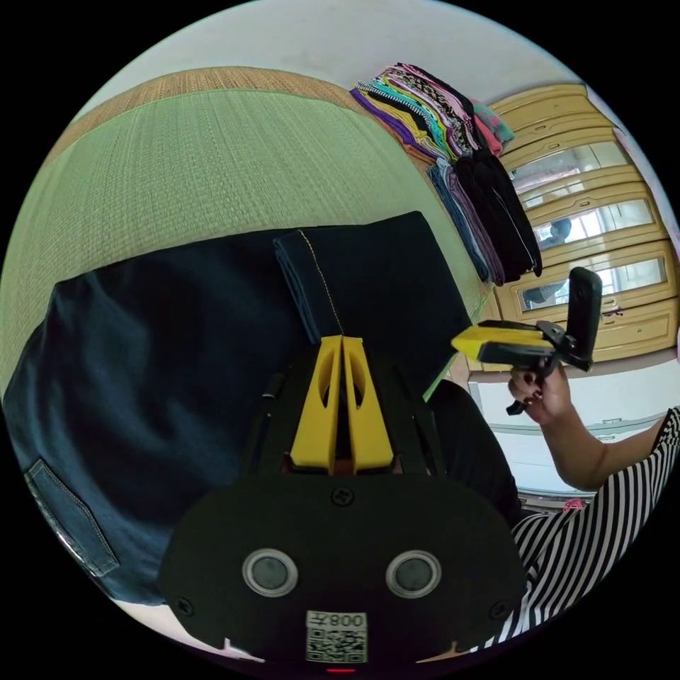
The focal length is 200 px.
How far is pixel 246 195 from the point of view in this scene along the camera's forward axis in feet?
0.752

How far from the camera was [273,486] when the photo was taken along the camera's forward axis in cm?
4.8

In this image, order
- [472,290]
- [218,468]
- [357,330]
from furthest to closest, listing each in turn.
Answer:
[472,290] > [357,330] > [218,468]

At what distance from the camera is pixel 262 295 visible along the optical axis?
223 mm

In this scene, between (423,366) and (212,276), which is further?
(423,366)

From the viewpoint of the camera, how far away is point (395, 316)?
1.065ft

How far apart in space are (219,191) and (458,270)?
2.197 feet

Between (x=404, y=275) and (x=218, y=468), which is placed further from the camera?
(x=404, y=275)

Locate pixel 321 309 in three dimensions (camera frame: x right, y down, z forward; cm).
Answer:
(-3.0, -4.8, 25.5)

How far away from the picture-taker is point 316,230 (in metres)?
0.258

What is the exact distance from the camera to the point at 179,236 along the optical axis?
0.597 feet

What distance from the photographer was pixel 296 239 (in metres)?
0.238

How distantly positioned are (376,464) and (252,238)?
270mm

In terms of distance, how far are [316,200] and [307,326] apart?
0.239m

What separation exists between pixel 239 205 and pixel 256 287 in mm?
145

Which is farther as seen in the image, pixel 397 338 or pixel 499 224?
pixel 499 224

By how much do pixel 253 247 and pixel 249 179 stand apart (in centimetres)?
15.0

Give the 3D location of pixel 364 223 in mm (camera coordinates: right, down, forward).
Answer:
(40, -246, 353)

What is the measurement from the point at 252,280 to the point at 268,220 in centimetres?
11.3

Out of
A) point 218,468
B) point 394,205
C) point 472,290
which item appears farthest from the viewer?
point 472,290

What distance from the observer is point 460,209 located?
0.601 m

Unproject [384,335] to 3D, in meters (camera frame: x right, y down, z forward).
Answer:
(0.062, -0.018, 0.307)

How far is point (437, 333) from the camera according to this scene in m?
0.358
